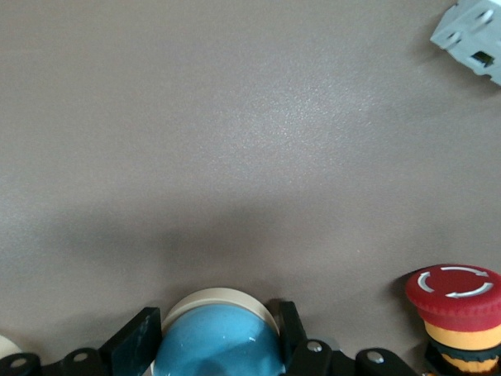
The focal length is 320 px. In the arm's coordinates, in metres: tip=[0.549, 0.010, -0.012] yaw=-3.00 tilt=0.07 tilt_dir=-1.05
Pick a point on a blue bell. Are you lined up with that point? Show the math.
Blue bell: at (217, 351)
Spot straight below the gripper: (217, 316)
Error right in the picture ≈ 0.004 m
Error up in the picture ≈ 0.007 m (as if seen from straight overhead; perspective puts the point's pixel below the landing spot)
Picture right, in the arm's axes = (cos(yaw), sin(yaw)) = (cos(-3.00), sin(-3.00)) = (-0.990, -0.141)
Picture up, in the arm's axes = (-sin(yaw), cos(yaw)) = (0.141, -0.990)
Move = error right · picture right + error up · picture up = 0.004 · (-0.990, -0.141) + 0.007 · (0.141, -0.990) = (-0.003, -0.007) m
Target = tip + move = (0.549, 0.010) + (-0.003, -0.007) = (0.546, 0.003) m
Distance to move = √((-0.003)² + (-0.007)²) = 0.008 m
Lined up (within 0.02 m)? 0.008 < 0.02, so yes
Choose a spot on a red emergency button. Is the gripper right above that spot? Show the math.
Red emergency button: at (453, 302)
Spot straight below the gripper: (217, 316)
Error right in the picture ≈ 0.097 m
Error up in the picture ≈ 0.021 m
Picture right, in the arm's axes = (cos(yaw), sin(yaw)) = (cos(-3.00), sin(-3.00)) = (-0.990, -0.141)
Picture up, in the arm's axes = (-sin(yaw), cos(yaw)) = (0.141, -0.990)
Move = error right · picture right + error up · picture up = 0.097 · (-0.990, -0.141) + 0.021 · (0.141, -0.990) = (-0.093, -0.034) m
Target = tip + move = (0.549, 0.010) + (-0.093, -0.034) = (0.456, -0.024) m
Distance to move = √((-0.093)² + (-0.034)²) = 0.099 m
Lined up (within 0.02 m)? 0.099 ≥ 0.02, so no
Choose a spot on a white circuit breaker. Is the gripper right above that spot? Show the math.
White circuit breaker: at (471, 37)
Spot straight below the gripper: (217, 316)
Error right in the picture ≈ 0.109 m
Error up in the picture ≈ 0.128 m
Picture right, in the arm's axes = (cos(yaw), sin(yaw)) = (cos(-3.00), sin(-3.00)) = (-0.990, -0.141)
Picture up, in the arm's axes = (-sin(yaw), cos(yaw)) = (0.141, -0.990)
Move = error right · picture right + error up · picture up = 0.109 · (-0.990, -0.141) + 0.128 · (0.141, -0.990) = (-0.090, -0.142) m
Target = tip + move = (0.549, 0.010) + (-0.090, -0.142) = (0.459, -0.132) m
Distance to move = √((-0.090)² + (-0.142)²) = 0.168 m
Lined up (within 0.02 m)? 0.168 ≥ 0.02, so no
